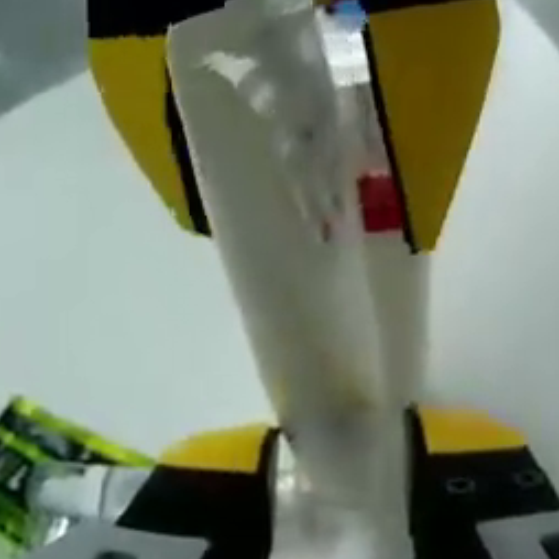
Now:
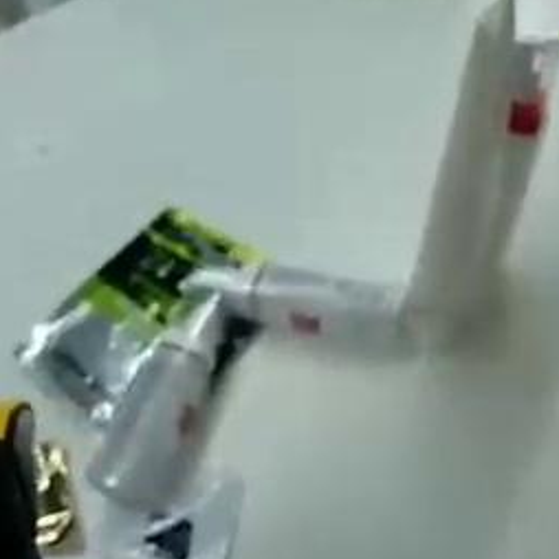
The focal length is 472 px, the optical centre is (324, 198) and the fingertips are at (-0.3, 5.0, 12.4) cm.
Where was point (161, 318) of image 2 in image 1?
[19, 538]
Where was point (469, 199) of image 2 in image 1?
[304, 328]
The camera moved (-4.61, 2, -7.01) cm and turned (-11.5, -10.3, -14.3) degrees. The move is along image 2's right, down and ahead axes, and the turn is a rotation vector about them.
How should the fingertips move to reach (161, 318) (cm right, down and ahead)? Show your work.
In image 1: (19, 538)
Lens distortion: too large to triangulate
Estimated depth ≈ 26.3 cm
Right of the camera ≈ -9.7 cm
Down from the camera ≈ 7.1 cm
From the fingertips = (right, down, depth) − fingertips = (-9.7, 7.1, 26.3) − (-0.3, 5.0, 12.4) = (-9.4, 2.1, 13.9) cm
Would the fingertips close on that exact spot? no
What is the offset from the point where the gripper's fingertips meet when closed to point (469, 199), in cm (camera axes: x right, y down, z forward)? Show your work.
In image 1: (304, 328)
Lens distortion: small
With the camera's turn undone = (304, 328) rotated by (11.5, 10.3, 14.3) degrees = (369, 233)
Parallax in x = 369 − 469 = -100 px
Pixels from centre = 369 − 324 = 45 px
Depth = (focal length × move right − pixels from centre × move ahead) ÷ parallax = (472 × (-4.61) − 45 × (-7.01)) ÷ (-100) = (-2175.92 − (-315.45)) ÷ (-100) = -1860.47 ÷ (-100) = 18.6 cm
Right of the camera ≈ 5.9 cm
Down from the camera ≈ 0.0 cm
From the fingertips = (right, down, depth) − fingertips = (5.9, 0.0, 18.6) − (-0.3, 5.0, 12.4) = (6.2, -5.0, 6.2) cm
Would the fingertips close on that exact spot? no
